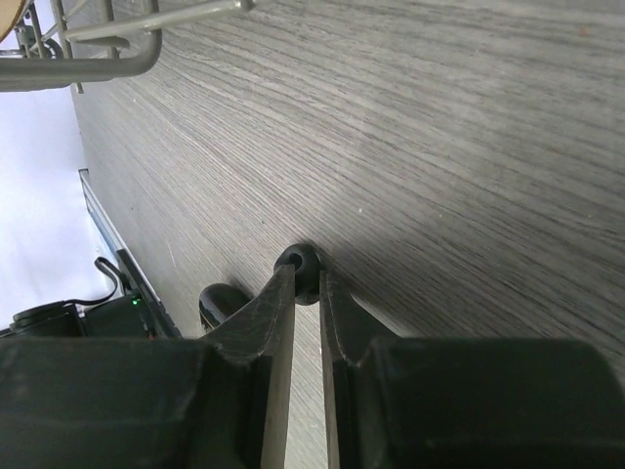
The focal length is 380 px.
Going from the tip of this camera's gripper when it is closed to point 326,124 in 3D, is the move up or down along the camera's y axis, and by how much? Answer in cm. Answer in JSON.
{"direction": "up", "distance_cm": 5.5}

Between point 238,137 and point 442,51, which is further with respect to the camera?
point 238,137

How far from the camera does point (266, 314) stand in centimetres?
9.7

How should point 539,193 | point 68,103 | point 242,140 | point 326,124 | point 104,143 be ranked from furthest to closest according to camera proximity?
1. point 68,103
2. point 104,143
3. point 242,140
4. point 326,124
5. point 539,193

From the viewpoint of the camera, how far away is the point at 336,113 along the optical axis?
0.410 feet

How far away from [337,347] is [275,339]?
0.014 metres

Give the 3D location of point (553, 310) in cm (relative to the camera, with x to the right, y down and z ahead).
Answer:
(5.5, 1.8, 8.8)

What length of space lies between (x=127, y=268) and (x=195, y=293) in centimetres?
20.9

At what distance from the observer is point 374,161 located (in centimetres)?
11.8

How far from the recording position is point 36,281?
2.185 feet

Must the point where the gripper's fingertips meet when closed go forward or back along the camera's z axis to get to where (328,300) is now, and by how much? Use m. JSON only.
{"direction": "back", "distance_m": 0.041}

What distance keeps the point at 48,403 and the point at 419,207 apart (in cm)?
9.6

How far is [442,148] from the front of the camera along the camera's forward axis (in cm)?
9.8

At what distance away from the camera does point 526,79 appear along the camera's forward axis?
3.10 inches

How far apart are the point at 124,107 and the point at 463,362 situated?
1.145 ft

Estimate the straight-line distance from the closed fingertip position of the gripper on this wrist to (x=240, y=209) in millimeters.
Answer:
68

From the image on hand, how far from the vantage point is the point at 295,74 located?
0.135 m

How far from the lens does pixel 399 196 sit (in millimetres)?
114

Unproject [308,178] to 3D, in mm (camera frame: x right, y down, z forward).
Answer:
(-2, -21, 147)

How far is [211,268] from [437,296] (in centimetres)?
17.9

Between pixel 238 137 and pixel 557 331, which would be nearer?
pixel 557 331

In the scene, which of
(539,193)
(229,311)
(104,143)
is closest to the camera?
(539,193)

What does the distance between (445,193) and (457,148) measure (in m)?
0.013

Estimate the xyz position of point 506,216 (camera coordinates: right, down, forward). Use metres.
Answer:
(0.046, -0.004, 0.090)

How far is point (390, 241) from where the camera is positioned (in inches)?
4.80

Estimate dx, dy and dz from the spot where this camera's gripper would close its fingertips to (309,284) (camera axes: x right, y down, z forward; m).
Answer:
(0.001, 0.002, 0.001)

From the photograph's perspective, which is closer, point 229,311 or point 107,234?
point 229,311
